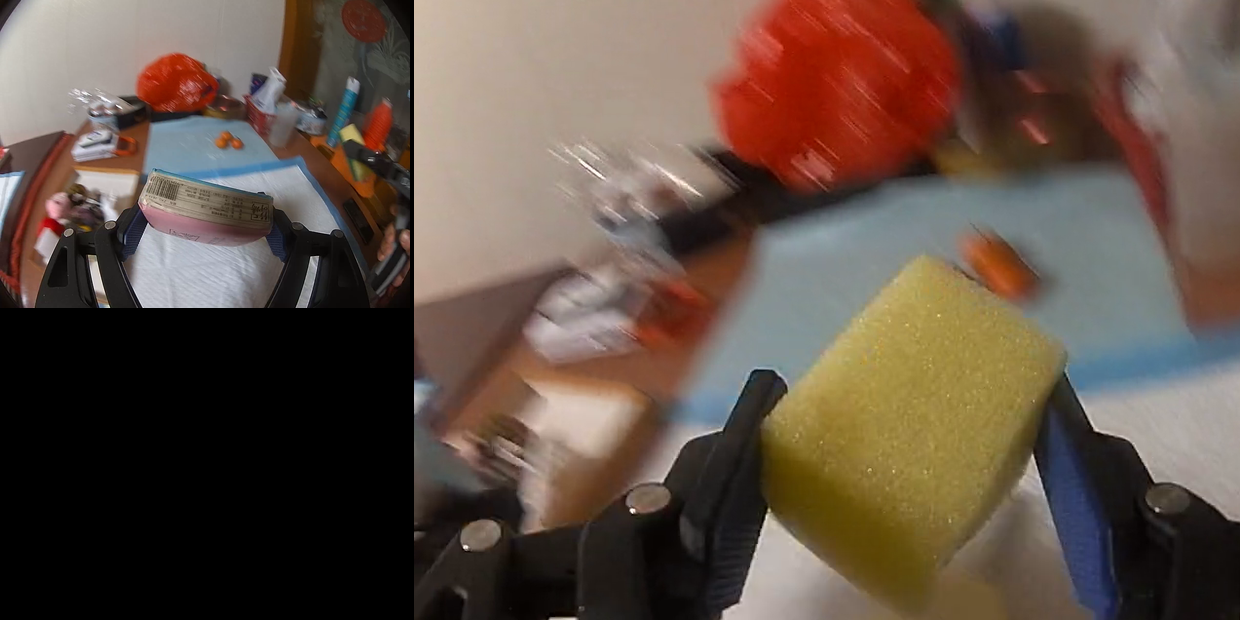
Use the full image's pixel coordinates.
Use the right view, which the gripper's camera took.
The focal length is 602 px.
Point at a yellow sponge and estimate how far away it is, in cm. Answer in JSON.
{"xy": [915, 434], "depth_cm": 10.2}
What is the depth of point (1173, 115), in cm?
37.7
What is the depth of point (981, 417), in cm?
10.5
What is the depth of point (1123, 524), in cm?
7.6
